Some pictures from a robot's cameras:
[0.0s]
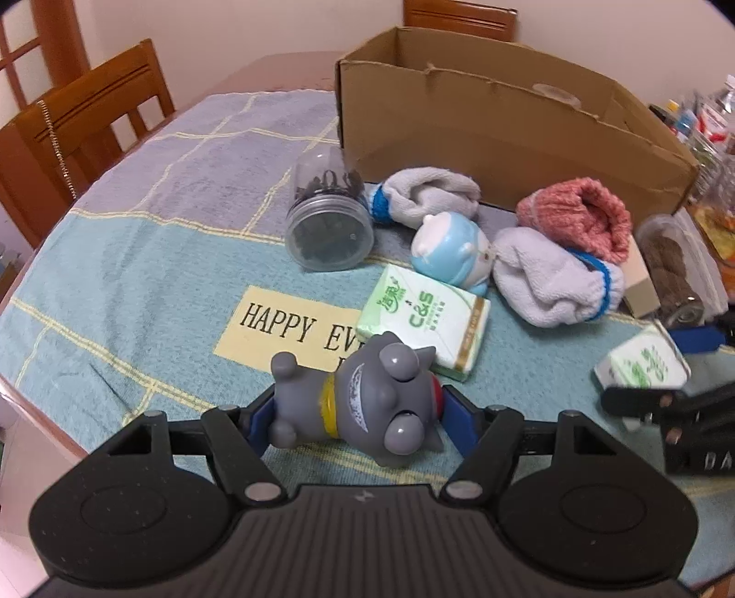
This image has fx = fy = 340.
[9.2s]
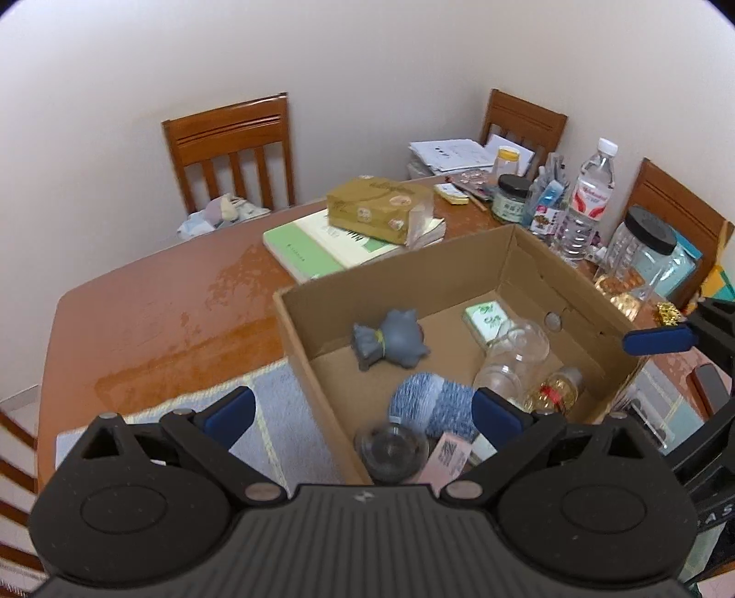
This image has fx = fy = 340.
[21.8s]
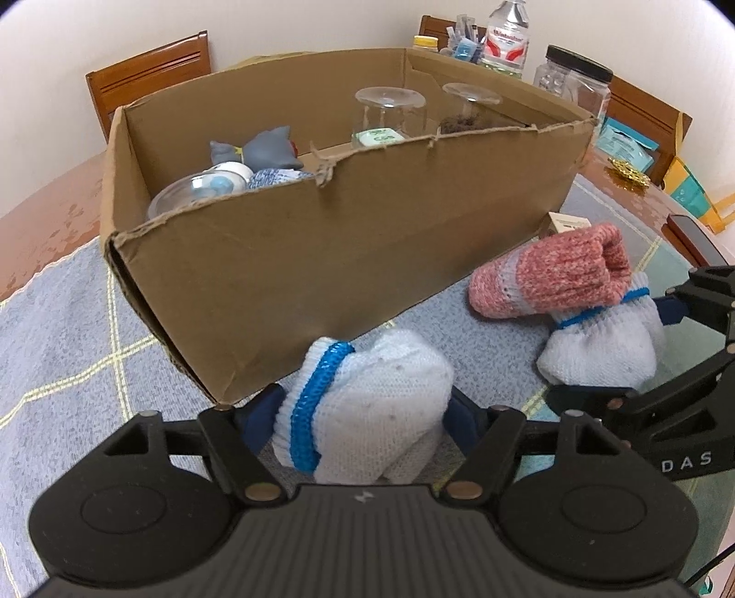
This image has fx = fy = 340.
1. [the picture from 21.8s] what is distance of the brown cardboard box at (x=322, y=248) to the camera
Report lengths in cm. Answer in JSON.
{"value_cm": 11.4}
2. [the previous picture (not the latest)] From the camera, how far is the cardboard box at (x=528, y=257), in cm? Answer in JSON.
{"value_cm": 36.8}
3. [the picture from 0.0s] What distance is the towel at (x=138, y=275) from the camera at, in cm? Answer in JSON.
{"value_cm": 22.1}
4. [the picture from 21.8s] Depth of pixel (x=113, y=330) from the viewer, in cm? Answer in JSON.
{"value_cm": 18.2}
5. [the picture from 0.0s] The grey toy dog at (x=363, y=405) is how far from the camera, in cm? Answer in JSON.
{"value_cm": 12.4}
